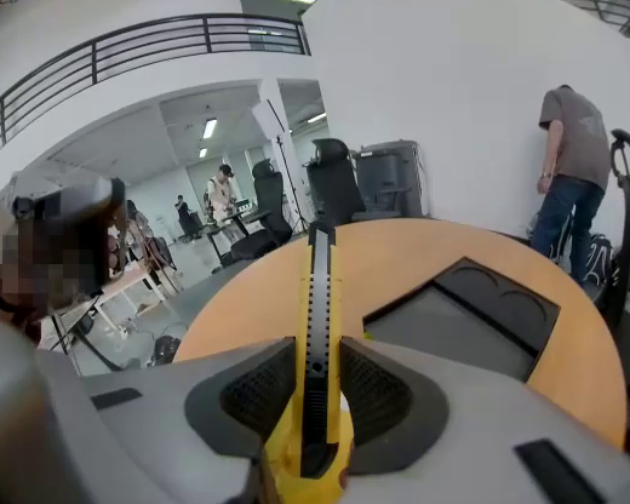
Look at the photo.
From the viewpoint of this photo, point <467, 124> is 1.24 m away.
From the viewpoint of this photo, point <407, 320> is 0.25 m away.
From the viewpoint of this photo, point <351, 104> is 2.16 m away.
From the viewpoint of this photo, point <402, 137> is 1.87 m away.
